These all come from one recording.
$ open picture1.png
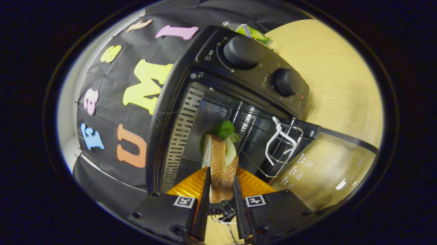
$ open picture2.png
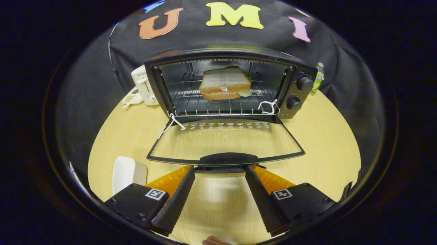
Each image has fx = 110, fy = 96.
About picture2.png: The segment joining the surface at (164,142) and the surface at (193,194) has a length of 0.147 m.
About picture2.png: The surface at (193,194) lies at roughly 0.154 m from the camera.
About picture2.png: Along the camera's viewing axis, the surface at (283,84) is 0.176 m out.
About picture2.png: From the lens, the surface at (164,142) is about 0.232 m away.
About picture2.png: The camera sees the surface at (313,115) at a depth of 0.293 m.
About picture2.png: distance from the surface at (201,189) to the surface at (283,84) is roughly 0.266 m
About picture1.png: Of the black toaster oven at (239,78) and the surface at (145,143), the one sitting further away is the surface at (145,143).
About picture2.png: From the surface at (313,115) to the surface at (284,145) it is 0.211 m.
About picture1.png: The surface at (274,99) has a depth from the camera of 0.099 m.
